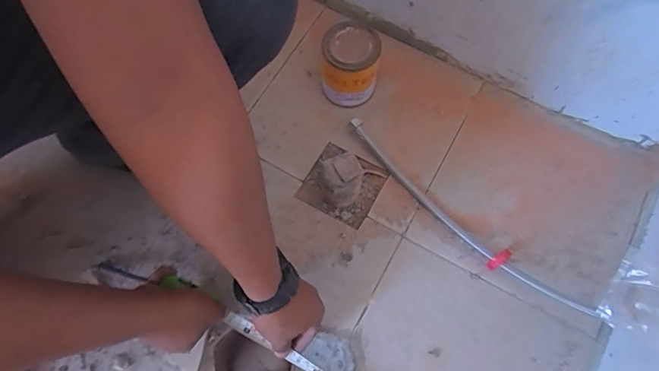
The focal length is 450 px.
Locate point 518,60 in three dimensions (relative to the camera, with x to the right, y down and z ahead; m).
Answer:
(0.284, -0.188, 0.677)

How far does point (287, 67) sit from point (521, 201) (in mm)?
428

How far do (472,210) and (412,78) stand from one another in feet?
0.778

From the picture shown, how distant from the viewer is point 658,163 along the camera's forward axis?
67.7 centimetres

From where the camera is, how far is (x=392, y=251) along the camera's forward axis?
2.090ft

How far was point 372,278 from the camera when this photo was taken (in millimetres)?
620

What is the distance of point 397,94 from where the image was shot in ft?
2.384

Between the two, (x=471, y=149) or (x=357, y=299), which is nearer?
(x=357, y=299)

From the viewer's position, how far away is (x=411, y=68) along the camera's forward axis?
744 mm

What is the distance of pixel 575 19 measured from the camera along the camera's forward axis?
1.879 feet

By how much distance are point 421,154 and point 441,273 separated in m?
0.180

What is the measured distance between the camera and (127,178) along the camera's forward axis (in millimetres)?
662

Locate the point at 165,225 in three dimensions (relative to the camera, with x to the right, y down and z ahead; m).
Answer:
(-0.237, 0.058, 0.651)

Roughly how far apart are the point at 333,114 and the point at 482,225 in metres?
0.280

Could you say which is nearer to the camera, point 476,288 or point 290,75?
point 476,288

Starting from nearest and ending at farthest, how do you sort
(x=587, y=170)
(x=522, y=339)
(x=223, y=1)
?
(x=223, y=1) → (x=522, y=339) → (x=587, y=170)

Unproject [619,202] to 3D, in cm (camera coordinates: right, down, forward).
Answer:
(42.6, 2.5, 66.2)

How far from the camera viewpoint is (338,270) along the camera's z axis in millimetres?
623

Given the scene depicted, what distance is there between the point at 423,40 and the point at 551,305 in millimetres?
445

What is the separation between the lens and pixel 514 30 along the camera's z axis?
2.083 feet

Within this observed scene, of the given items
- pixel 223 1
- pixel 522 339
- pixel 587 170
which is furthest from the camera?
pixel 587 170

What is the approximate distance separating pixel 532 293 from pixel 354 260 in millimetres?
248

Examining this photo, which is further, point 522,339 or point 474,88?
point 474,88
